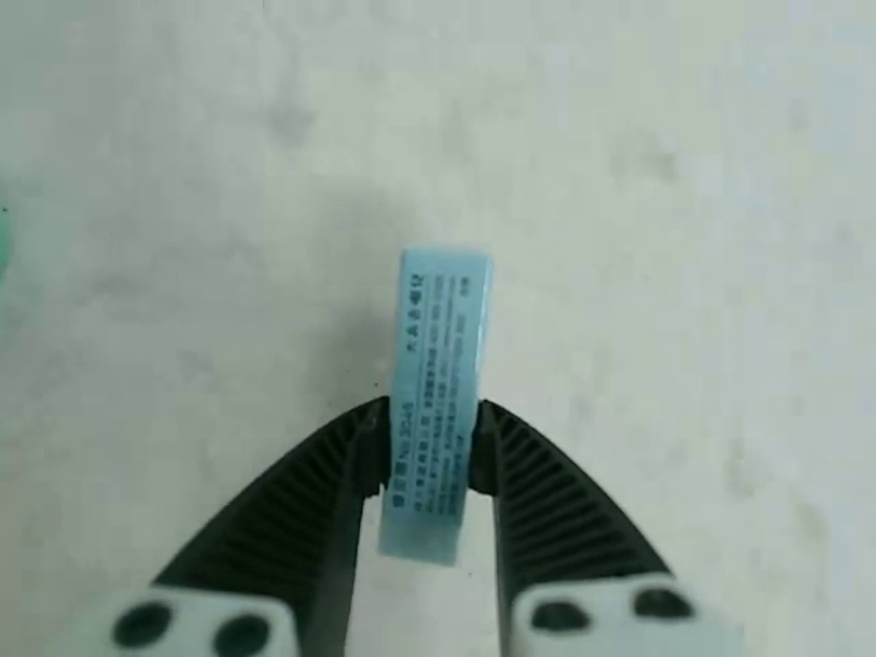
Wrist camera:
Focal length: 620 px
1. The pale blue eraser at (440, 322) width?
Around 1.7cm, I'd say.
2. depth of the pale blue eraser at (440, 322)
11.9cm or so.
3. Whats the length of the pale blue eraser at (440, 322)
That's around 6.4cm.
